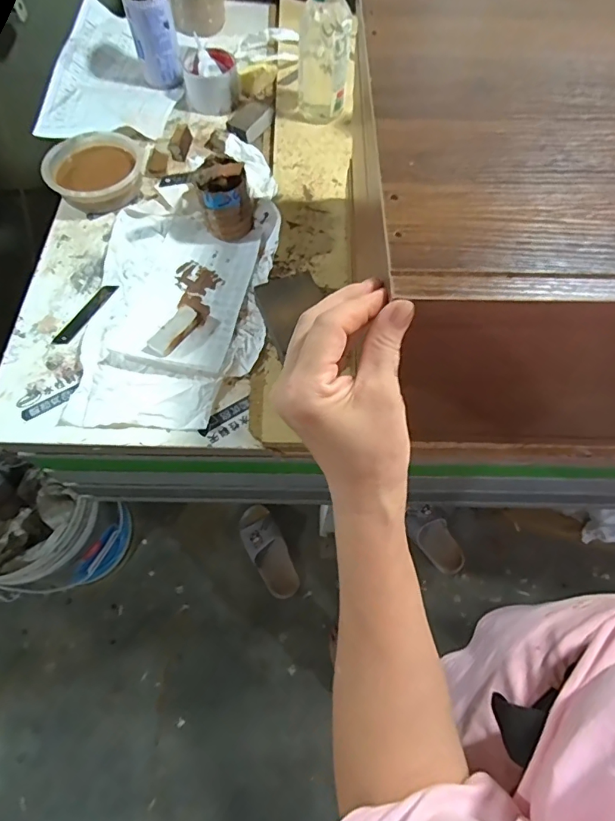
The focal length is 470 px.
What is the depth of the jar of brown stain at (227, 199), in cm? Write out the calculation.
Opposite edges: (212, 155), (234, 242)
True size ≈ 11.3 cm
Size in pixels = √((234 − 212)² + (242 − 155)²) = 90 px
Depth = focal length × true size ÷ size in pixels = 470 × 11.3 ÷ 90 = 59.0 cm
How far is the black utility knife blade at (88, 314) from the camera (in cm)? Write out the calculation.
Opposite edges: (112, 286), (57, 345)
True size ≈ 9.8 cm
Size in pixels = √((112 − 57)² + (345 − 286)²) = 81 px
Depth = focal length × true size ÷ size in pixels = 470 × 9.8 ÷ 81 = 56.9 cm
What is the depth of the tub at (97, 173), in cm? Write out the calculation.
Opposite edges: (40, 173), (141, 173)
True size ≈ 13.8 cm
Size in pixels = 141 − 40 = 101 px
Depth = focal length × true size ÷ size in pixels = 470 × 13.8 ÷ 101 = 64.2 cm
